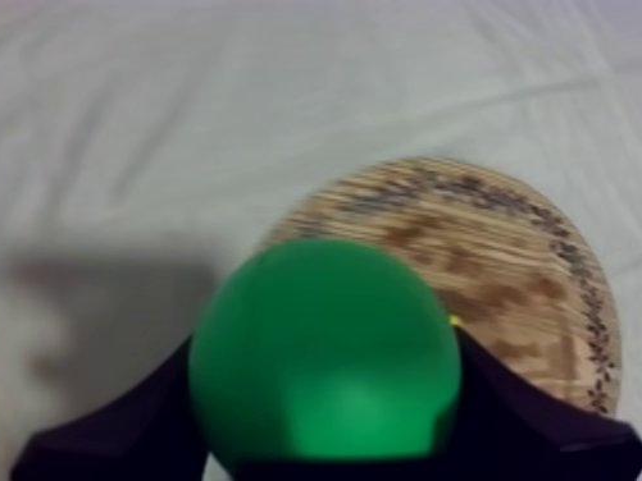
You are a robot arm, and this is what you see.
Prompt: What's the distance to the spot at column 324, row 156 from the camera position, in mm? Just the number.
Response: 366

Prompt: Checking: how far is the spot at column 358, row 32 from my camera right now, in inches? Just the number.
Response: 15.3

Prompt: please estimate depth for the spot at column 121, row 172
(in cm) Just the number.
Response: 34.4

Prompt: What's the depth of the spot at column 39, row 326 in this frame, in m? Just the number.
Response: 0.319

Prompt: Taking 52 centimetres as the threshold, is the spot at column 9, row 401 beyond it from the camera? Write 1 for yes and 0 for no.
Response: 0

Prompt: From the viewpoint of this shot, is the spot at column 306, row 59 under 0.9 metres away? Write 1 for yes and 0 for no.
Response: 1

